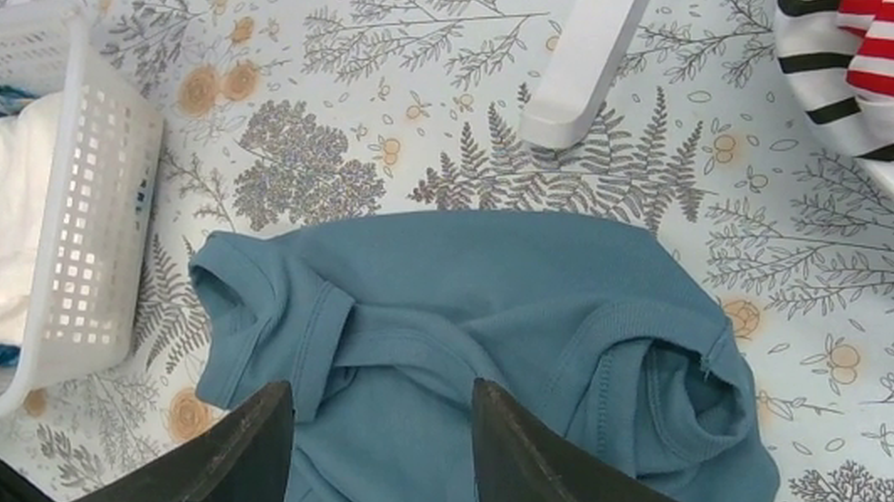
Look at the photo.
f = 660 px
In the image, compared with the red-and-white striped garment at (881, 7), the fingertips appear lower.
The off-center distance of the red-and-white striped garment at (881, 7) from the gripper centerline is 13.9 centimeters to the right.
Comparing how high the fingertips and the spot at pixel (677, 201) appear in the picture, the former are lower.
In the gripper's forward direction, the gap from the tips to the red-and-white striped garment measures 10.2 centimeters.
